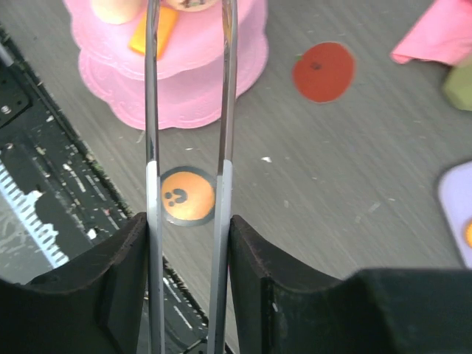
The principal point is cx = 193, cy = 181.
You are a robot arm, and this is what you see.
Operator: Tell me the coordinates of the red disc in the camera's frame of reference, where the axes are x forward, y left, z up, in cm.
Robot: (42.9, -17.7, 15.2)
